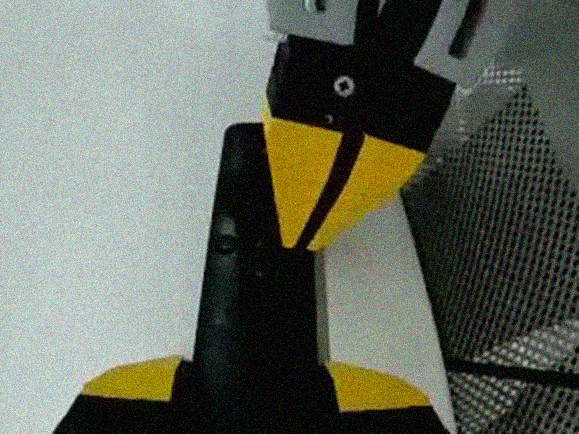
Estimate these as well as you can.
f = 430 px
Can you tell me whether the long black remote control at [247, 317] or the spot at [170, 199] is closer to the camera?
The long black remote control at [247, 317] is nearer.
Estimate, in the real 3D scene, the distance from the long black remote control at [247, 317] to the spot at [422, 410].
It's about 5.5 cm.
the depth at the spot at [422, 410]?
8.4 cm, roughly.
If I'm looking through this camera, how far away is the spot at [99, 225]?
Looks like 16.0 cm.
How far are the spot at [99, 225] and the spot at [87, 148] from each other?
My estimate is 5.0 cm.
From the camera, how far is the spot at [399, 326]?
Depth: 14.2 cm.
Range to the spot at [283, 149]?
Depth: 10.7 cm.
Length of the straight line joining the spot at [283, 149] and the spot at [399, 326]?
Best guess: 7.7 cm.
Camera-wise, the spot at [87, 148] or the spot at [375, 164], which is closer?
I'd say the spot at [375, 164].
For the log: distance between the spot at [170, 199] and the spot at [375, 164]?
My estimate is 9.3 cm.
